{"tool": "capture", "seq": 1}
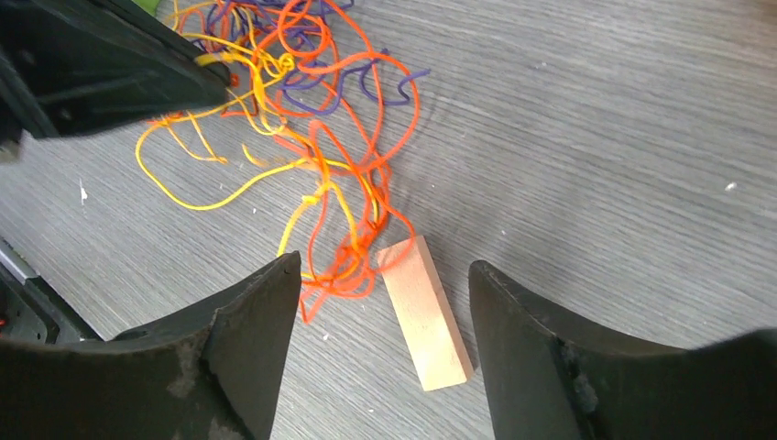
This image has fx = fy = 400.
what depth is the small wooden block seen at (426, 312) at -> around 19.8 cm
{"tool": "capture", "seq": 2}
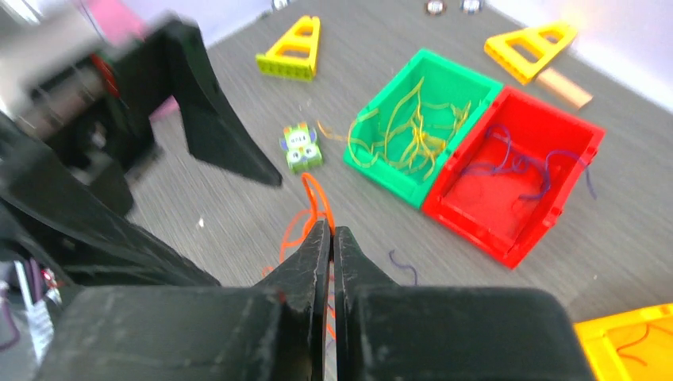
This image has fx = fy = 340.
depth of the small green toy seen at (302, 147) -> around 48.6 cm
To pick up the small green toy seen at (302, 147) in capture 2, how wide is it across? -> around 4.7 cm
